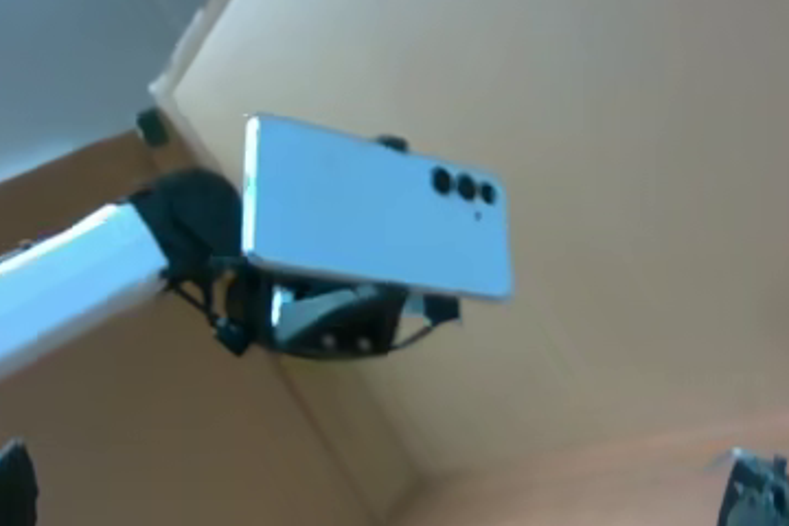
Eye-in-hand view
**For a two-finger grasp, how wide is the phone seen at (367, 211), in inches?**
approx. 2.6 inches

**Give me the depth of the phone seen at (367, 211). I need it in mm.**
approx. 328 millimetres

